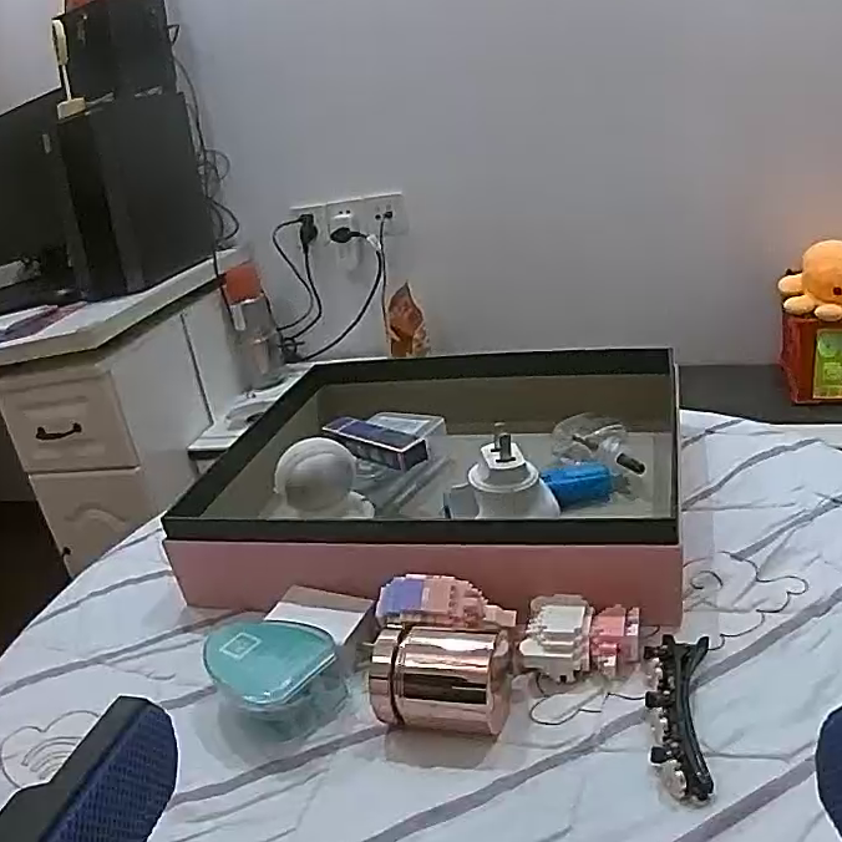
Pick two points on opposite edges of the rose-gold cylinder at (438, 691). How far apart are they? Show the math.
Physical size: about 4.2 cm
Edges: (436, 727), (443, 628)
Apparent size = sqrt((443 - 436)^2 + (727 - 628)^2) = 99 px
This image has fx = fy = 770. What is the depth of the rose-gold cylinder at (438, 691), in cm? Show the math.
Depth = focal length * physical size / apparent size = 770 * 4.2 / 99 = 32.7 cm
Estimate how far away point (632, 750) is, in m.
0.298
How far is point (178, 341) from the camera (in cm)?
133.8
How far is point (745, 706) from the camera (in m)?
0.307
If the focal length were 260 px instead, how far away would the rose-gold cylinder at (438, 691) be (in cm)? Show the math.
Depth = focal length * physical size / apparent size = 260 * 4.2 / 99 = 11.0 cm
